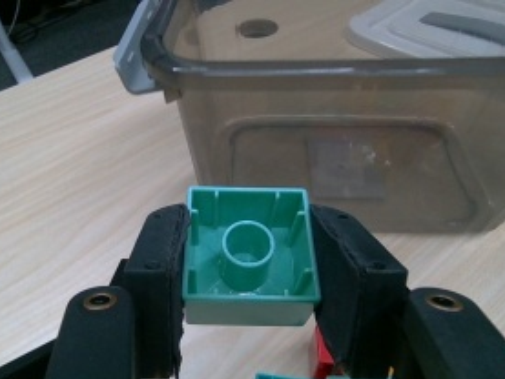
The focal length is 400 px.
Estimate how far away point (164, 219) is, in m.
0.096
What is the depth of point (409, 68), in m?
0.154
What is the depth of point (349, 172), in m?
0.215
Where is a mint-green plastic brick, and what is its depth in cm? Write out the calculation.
Location: (248, 281)
Edges: (250, 325), (254, 188)
Apparent size = √((254 - 250)² + (325 - 188)²) = 137 px
Physical size ≈ 3.5 cm
Depth = focal length · physical size / apparent size = 400 · 3.5 / 137 = 10.2 cm
